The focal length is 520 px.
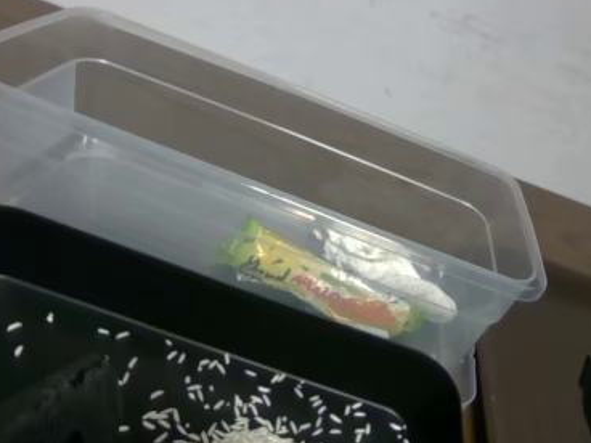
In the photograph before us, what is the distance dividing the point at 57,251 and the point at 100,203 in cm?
3.2

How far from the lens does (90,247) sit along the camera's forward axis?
27.5 cm

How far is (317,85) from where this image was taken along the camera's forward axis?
1.927ft

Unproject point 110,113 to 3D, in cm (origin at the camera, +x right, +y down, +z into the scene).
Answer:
(-13.1, -7.8, 38.3)

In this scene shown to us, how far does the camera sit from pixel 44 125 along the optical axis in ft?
0.846

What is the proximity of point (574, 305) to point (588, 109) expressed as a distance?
0.803ft

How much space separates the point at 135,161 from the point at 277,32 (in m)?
0.358

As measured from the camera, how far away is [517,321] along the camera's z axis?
1.266 ft

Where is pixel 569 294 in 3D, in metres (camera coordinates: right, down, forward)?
(0.238, 0.064, 0.435)

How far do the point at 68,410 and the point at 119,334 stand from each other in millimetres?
206

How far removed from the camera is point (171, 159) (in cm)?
24.8

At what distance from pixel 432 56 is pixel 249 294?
386 millimetres

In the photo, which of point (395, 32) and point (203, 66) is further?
point (395, 32)

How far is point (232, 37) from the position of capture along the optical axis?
575 millimetres

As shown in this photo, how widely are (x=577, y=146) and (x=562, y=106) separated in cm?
5.4

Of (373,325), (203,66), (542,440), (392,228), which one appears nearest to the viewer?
(373,325)

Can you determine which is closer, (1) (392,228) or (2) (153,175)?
(2) (153,175)

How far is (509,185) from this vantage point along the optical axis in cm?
33.1

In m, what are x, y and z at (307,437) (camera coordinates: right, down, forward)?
(0.007, 0.108, 0.266)

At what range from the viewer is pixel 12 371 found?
252mm

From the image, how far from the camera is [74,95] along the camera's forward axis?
1.191 feet

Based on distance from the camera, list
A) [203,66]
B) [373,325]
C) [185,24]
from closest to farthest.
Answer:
[373,325] < [203,66] < [185,24]

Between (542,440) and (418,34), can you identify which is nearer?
(542,440)
